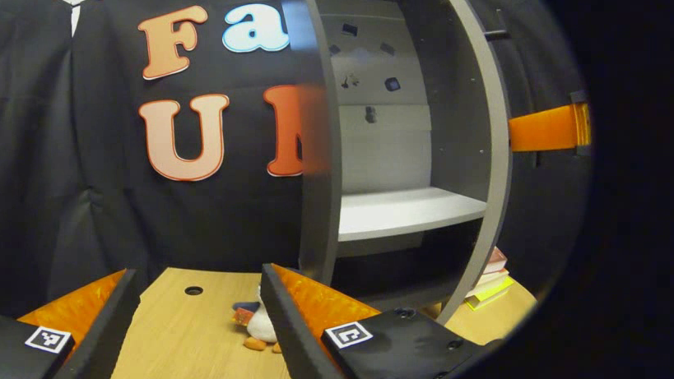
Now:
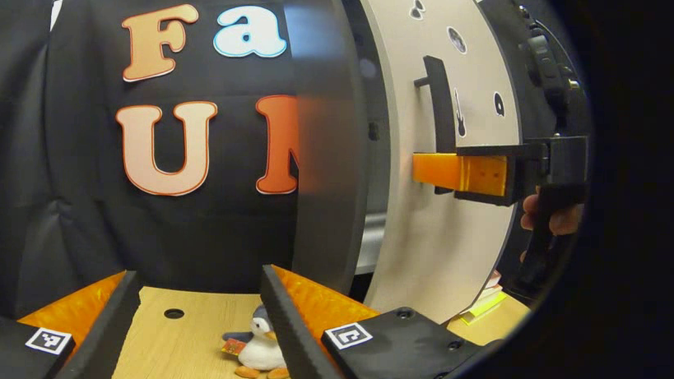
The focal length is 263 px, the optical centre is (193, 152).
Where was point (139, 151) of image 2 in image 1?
[161, 142]
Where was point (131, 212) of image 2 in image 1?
[155, 198]
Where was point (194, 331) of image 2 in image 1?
[210, 306]
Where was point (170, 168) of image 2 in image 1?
[189, 156]
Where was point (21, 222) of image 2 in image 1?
[56, 209]
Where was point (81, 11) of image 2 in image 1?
[99, 16]
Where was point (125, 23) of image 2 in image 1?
[141, 26]
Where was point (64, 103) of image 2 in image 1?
[91, 102]
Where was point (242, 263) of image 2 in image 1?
[255, 241]
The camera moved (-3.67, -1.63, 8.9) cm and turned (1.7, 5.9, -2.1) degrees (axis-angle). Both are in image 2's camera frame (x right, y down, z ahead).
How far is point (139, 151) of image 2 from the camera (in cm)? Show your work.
In image 1: (161, 142)
Lens distortion: small
Without the rotation = (161, 142) rotated by (-1.7, -5.9, 2.1) degrees = (133, 148)
Disparity in x = 133 - 139 = -6 px, too small to triangulate
Depth by eye ≈ 86.9 cm
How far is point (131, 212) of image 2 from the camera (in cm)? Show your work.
In image 1: (155, 198)
Lens distortion: too large to triangulate
Depth by eye ≈ 88.3 cm
